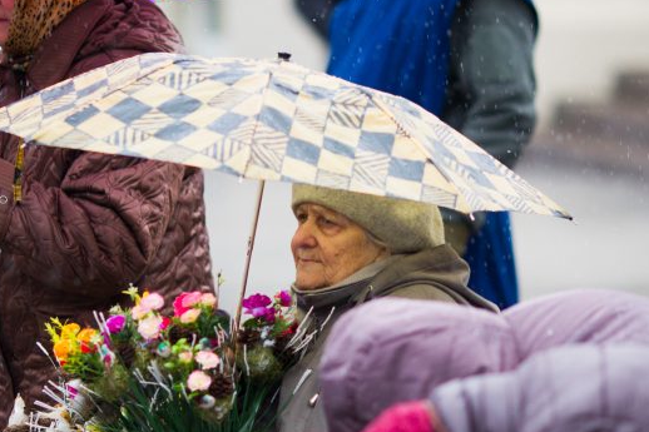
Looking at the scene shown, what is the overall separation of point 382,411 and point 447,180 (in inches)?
46.2

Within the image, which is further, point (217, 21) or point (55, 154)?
point (217, 21)

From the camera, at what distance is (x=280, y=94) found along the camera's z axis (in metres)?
6.75

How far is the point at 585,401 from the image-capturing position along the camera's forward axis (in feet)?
15.2

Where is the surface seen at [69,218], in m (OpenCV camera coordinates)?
(-0.56, 0.01, 7.87)

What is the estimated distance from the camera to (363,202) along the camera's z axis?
7288 mm

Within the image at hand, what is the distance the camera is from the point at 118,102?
6.88m

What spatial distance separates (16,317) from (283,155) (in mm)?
2147

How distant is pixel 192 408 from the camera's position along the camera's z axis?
7.00 metres

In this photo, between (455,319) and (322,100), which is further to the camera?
(322,100)

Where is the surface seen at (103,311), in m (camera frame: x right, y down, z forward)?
(-0.52, 0.22, 8.41)

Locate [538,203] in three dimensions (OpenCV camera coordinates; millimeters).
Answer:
(420, -25, 7016)

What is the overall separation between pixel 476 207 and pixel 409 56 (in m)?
3.30

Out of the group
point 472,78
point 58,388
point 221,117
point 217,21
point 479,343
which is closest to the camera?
point 479,343

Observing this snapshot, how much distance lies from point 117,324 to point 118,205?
2.75ft

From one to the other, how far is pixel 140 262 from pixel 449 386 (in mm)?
3180

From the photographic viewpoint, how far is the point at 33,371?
8.48m

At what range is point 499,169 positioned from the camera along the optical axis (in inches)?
285

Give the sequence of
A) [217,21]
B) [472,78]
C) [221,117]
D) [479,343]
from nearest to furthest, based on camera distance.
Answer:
[479,343] → [221,117] → [472,78] → [217,21]

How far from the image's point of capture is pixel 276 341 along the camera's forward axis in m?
7.21

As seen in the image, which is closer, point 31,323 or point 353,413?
point 353,413

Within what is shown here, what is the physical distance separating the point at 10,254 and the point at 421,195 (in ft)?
6.78

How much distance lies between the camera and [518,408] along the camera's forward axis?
472 centimetres
